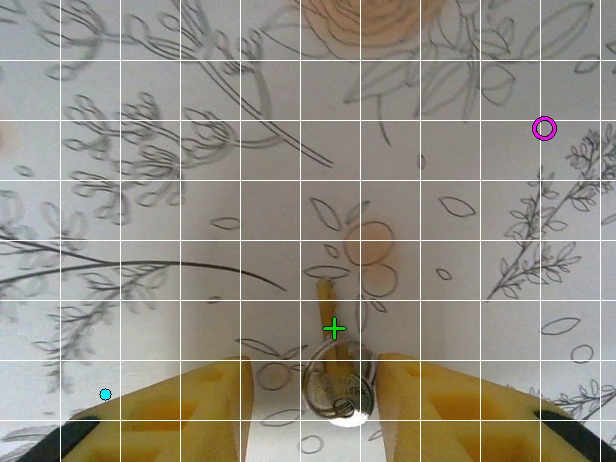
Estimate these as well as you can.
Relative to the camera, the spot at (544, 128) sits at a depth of 9.4 cm.
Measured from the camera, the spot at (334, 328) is 9.8 cm away.
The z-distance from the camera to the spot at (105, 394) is 9.6 cm.
